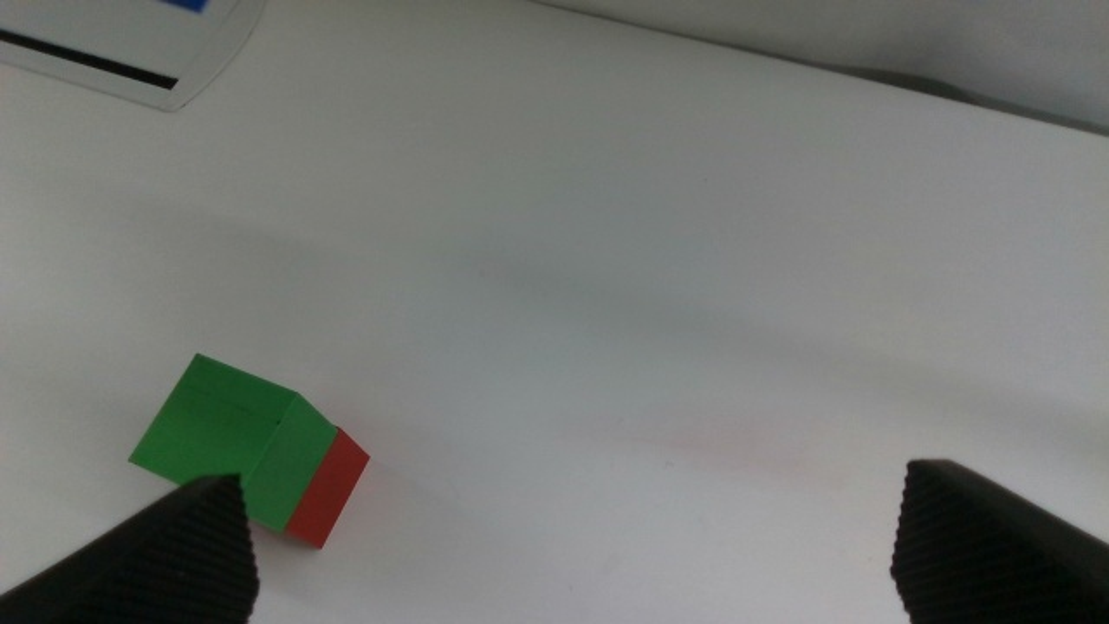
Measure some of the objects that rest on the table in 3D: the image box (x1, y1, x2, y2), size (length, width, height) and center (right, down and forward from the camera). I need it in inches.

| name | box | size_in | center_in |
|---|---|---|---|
| red block | [284, 428, 369, 548] | [2.0, 0.2, 1.7] | [-4.2, 3.4, 14.9] |

